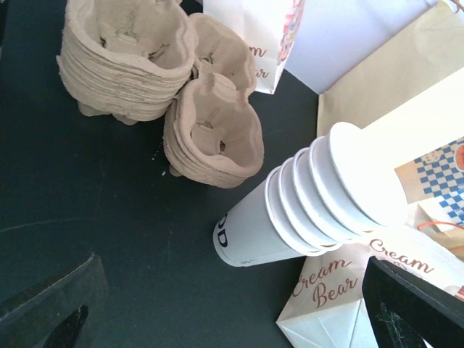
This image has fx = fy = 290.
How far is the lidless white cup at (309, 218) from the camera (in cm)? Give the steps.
Real size ≈ 7.6 cm
Edge pixels: (280, 170), (328, 250)
Apparent size = √((328 - 280)² + (250 - 170)²) = 93 px
Distance = focal length × real size / apparent size = 290 × 7.6 / 93 = 23.7 cm
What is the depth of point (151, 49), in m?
0.286
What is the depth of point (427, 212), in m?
0.546
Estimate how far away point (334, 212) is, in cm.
19.6
